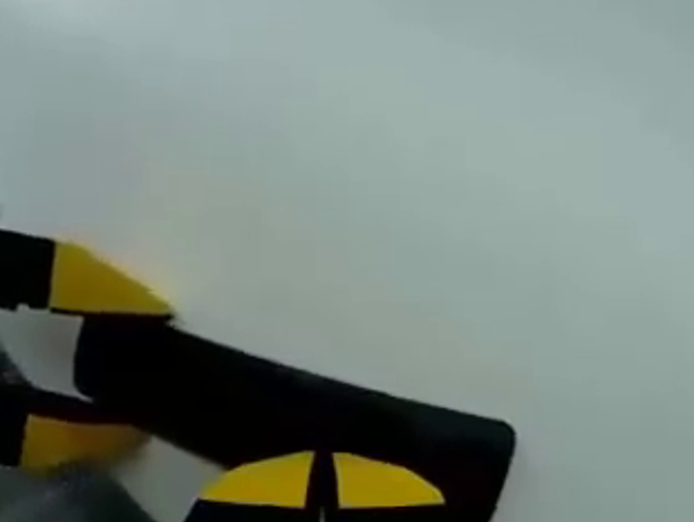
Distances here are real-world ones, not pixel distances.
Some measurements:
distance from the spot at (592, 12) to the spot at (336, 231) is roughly 12.7 centimeters
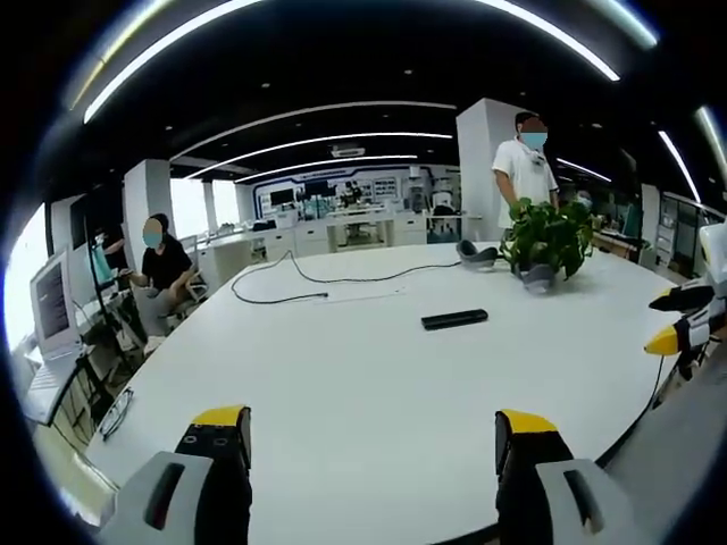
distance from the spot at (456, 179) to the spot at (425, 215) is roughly 282.1 centimeters
